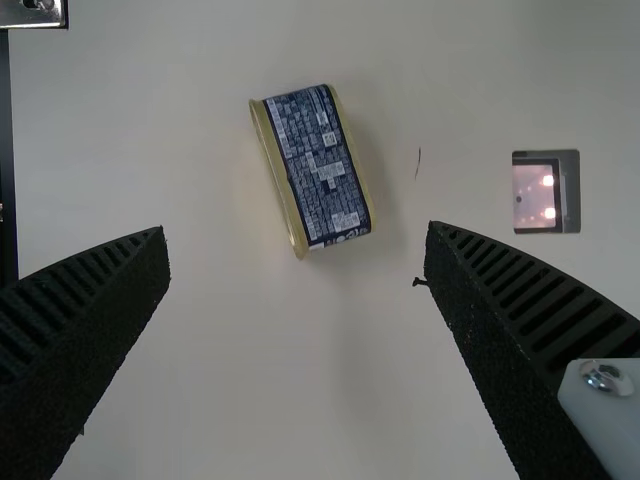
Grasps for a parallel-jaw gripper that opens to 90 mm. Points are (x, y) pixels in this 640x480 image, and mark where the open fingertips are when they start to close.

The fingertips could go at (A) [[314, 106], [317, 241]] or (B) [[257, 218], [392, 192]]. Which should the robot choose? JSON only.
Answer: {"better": "B", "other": "too_narrow"}

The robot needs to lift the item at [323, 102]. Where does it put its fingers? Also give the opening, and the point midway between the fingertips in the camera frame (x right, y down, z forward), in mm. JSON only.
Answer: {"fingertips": [[261, 190], [369, 158]], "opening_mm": 73, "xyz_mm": [-3, -43, 256]}

